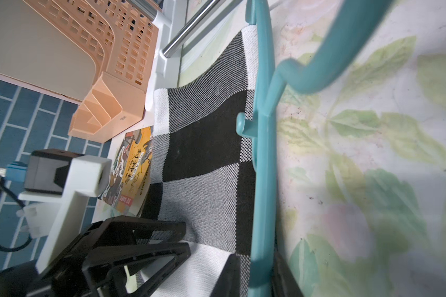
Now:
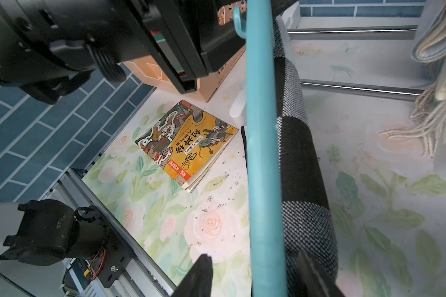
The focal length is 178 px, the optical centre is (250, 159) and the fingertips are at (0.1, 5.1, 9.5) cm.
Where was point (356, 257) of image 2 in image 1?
[335, 171]
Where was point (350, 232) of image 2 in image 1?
[313, 143]
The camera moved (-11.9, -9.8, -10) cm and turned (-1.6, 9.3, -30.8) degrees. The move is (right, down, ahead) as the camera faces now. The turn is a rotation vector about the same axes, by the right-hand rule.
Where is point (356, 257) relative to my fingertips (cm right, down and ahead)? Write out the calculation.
In image 1: (335, 171)
Lens distortion: small
Without the rotation = (335, 171) rotated by (1.6, -9.3, 30.8) degrees = (287, 198)
Parallax in x = 287 - 356 = -69 px
Pixels from centre = 287 - 250 = 37 px
Depth = (focal length * move right - pixels from centre * move ahead) / parallax = (178 * (-11.9) - 37 * (-10)) / (-69) = (-2118.2 - (-370)) / (-69) = -1748.2 / (-69) = 25.3 cm
Right of the camera ≈ 15.1 cm
Down from the camera ≈ 13.0 cm
Offset = (right, down, depth) - fingertips = (15.1, 13.0, 25.3) - (0.1, 5.1, 9.5) = (15.0, 7.9, 15.8) cm
Between the fingers? no
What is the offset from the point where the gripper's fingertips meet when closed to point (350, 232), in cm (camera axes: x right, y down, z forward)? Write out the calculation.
In image 1: (313, 143)
Lens distortion: small, but non-square pixels can throw off triangulation
Depth by eye ≈ 26.7 cm
Right of the camera ≈ 15.0 cm
Down from the camera ≈ 10.3 cm
Offset = (right, down, depth) - fingertips = (15.0, 10.3, 26.7) - (0.1, 5.1, 9.5) = (14.9, 5.2, 17.2) cm
Between the fingers? no
